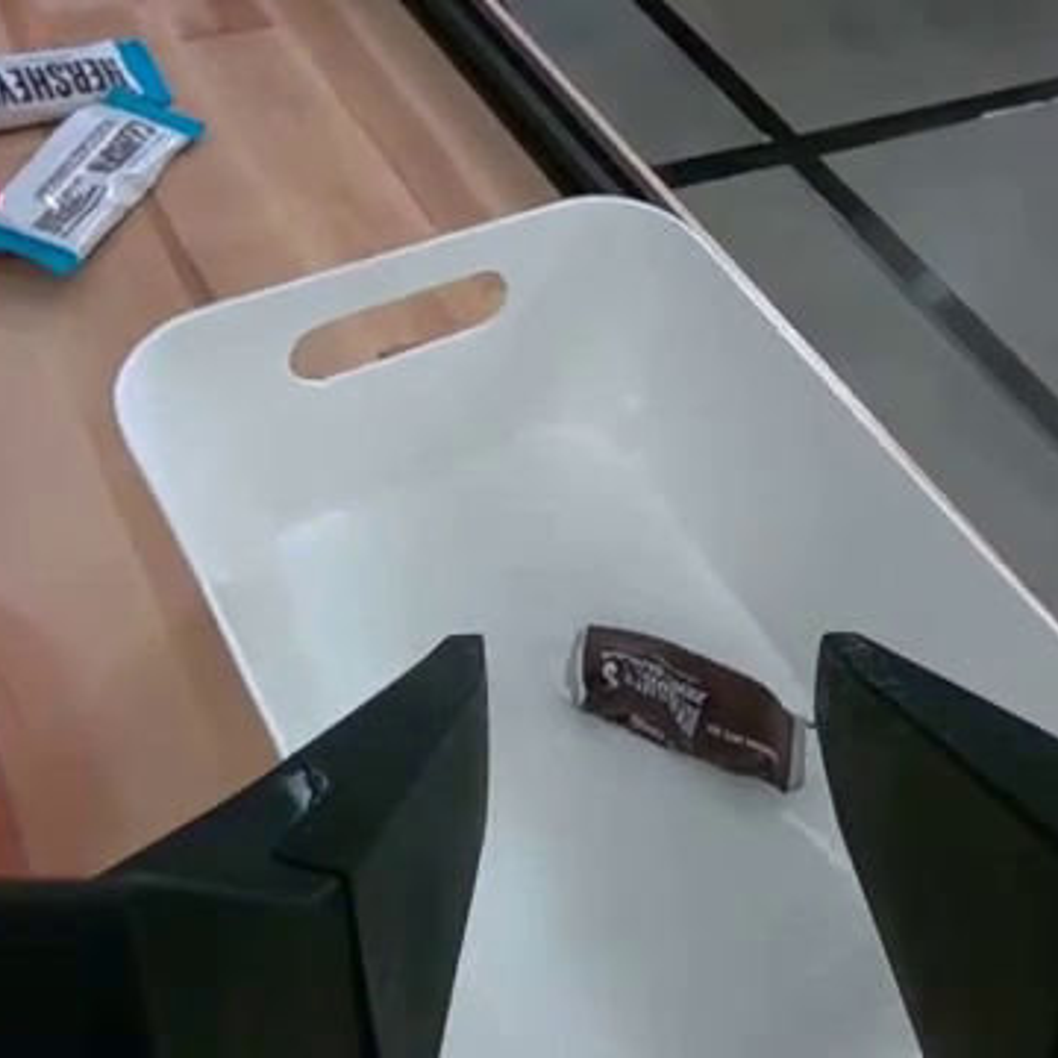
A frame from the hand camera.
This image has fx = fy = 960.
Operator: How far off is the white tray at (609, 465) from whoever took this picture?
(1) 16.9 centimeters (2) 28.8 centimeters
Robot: 2
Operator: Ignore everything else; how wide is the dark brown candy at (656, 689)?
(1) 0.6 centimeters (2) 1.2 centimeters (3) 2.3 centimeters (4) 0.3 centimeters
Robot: 3
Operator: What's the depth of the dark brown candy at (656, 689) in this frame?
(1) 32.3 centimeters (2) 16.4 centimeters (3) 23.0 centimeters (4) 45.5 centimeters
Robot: 3
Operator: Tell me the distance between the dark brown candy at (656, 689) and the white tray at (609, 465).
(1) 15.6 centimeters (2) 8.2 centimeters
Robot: 2
